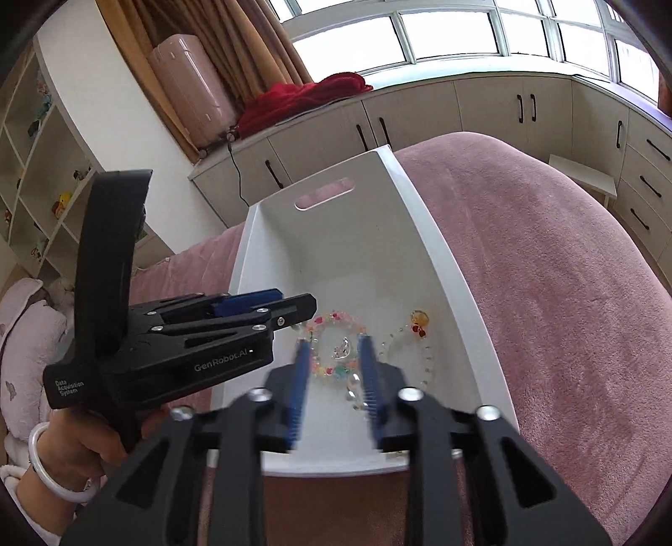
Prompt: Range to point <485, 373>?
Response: Point <485, 373> sits about 3.9 inches away.

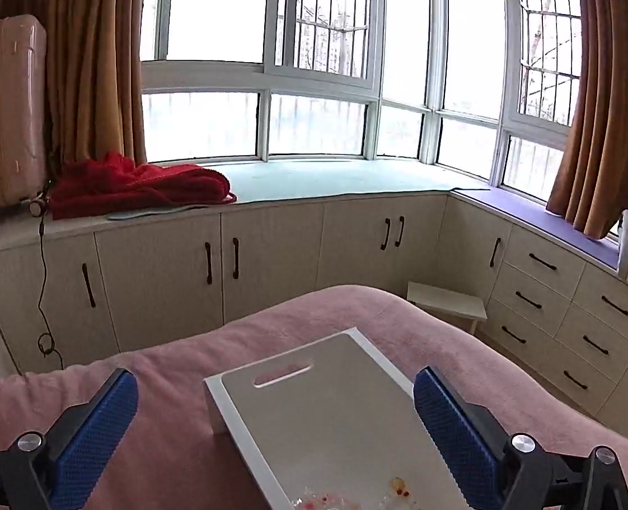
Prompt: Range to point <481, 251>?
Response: Point <481, 251> sits about 53.7 inches away.

